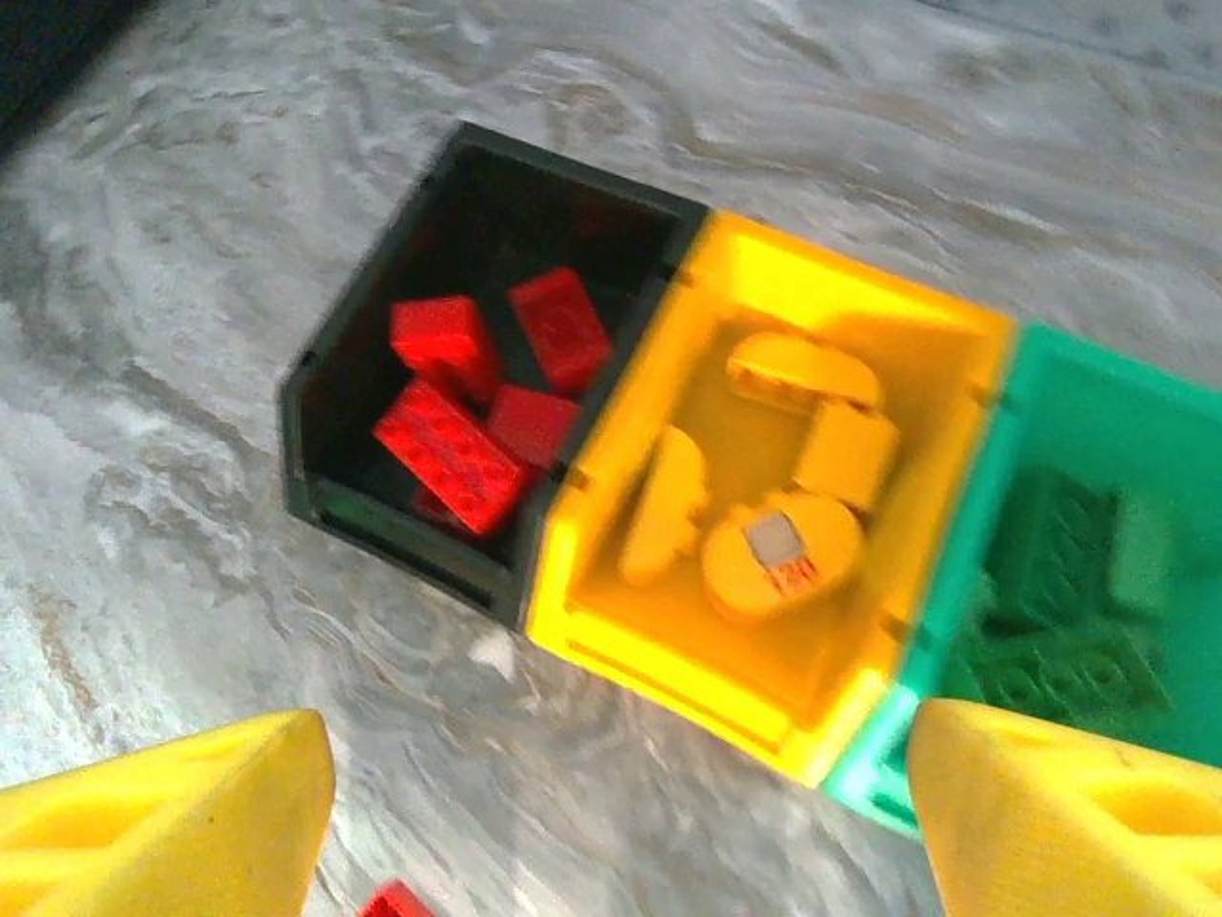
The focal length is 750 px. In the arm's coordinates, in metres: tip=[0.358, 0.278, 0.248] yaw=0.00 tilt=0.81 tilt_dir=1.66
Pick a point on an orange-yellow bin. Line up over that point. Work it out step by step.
Orange-yellow bin: at (669, 669)
Spot straight below the gripper: (674, 742)
Offset right in the image ≈ 0.001 m
Offset up in the image ≈ 0.025 m
Image right, in the arm's axes = (cos(yaw), sin(yaw)) = (cos(0.00), sin(0.00)) = (1.000, 0.000)
Image up, in the arm's axes = (-sin(yaw), cos(yaw)) = (0.000, 1.000)
Move = offset right × image right + offset up × image up = 0.001 × (1.000, 0.000) + 0.025 × (0.000, 1.000) = (0.001, 0.025) m
Goal = tip + move = (0.358, 0.278) + (0.001, 0.025) = (0.359, 0.303) m
Distance to move = √(0.001² + 0.025²) = 0.025 m
Already lined up (within 0.02 m)? 0.025 ≥ 0.02, so no
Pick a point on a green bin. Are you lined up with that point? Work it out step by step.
Green bin: at (1127, 402)
Spot straight below the gripper: (674, 742)
Offset right in the image ≈ 0.169 m
Offset up in the image ≈ 0.109 m
Image right, in the arm's axes = (cos(yaw), sin(yaw)) = (cos(0.00), sin(0.00)) = (1.000, 0.000)
Image up, in the arm's axes = (-sin(yaw), cos(yaw)) = (0.000, 1.000)
Move = offset right × image right + offset up × image up = 0.169 × (1.000, 0.000) + 0.109 × (0.000, 1.000) = (0.169, 0.109) m
Goal = tip + move = (0.358, 0.278) + (0.169, 0.109) = (0.527, 0.387) m
Distance to move = √(0.169² + 0.109²) = 0.201 m
Lined up (within 0.02 m)? 0.201 ≥ 0.02, so no
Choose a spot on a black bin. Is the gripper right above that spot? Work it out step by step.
Black bin: at (392, 535)
Spot straight below the gripper: (674, 742)
Offset right in the image ≈ -0.112 m
Offset up in the image ≈ 0.082 m
Image right, in the arm's axes = (cos(yaw), sin(yaw)) = (cos(0.00), sin(0.00)) = (1.000, 0.000)
Image up, in the arm's axes = (-sin(yaw), cos(yaw)) = (0.000, 1.000)
Move = offset right × image right + offset up × image up = -0.112 × (1.000, 0.000) + 0.082 × (0.000, 1.000) = (-0.112, 0.082) m
Goal = tip + move = (0.358, 0.278) + (-0.112, 0.082) = (0.246, 0.360) m
Distance to move = √((-0.112)² + 0.082²) = 0.139 m
Lined up (within 0.02 m)? 0.139 ≥ 0.02, so no
